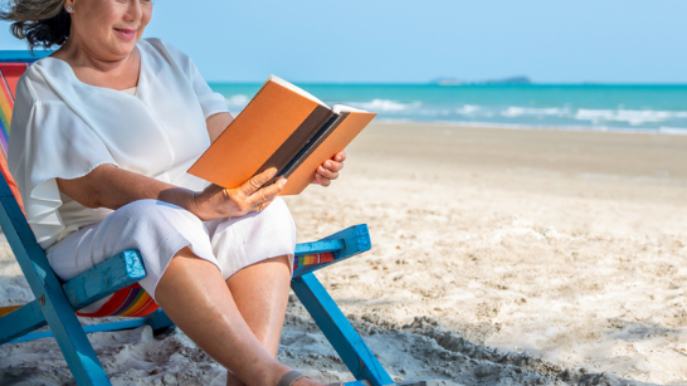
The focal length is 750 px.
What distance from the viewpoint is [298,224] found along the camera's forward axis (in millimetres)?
5080

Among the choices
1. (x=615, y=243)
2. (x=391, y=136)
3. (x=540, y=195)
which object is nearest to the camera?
(x=615, y=243)

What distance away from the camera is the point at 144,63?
227 centimetres

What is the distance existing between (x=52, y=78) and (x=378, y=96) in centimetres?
5000

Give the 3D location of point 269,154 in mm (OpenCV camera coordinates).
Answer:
(-178, -94, 1802)

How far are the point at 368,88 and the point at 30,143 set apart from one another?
71.0 m

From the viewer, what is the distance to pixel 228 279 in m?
1.94

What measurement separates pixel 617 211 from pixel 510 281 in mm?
2518

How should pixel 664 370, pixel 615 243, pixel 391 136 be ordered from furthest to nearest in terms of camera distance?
1. pixel 391 136
2. pixel 615 243
3. pixel 664 370

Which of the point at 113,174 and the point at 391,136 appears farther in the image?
the point at 391,136

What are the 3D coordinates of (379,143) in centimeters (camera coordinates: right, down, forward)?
(59, -81, 1237)

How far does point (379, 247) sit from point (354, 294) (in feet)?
3.07

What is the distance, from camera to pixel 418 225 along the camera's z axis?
16.5 feet

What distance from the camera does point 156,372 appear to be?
98.8 inches

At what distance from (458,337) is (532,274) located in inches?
43.0

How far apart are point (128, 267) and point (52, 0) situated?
957 mm

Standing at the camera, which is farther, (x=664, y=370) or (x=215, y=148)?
(x=664, y=370)

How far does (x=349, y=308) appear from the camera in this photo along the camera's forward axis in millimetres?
3287

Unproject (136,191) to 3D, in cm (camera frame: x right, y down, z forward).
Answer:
(-53, 0, 189)

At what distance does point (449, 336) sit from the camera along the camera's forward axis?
2865 mm

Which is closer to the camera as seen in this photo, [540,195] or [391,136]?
[540,195]

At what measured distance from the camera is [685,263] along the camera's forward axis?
410 centimetres

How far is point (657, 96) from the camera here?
45.0 metres
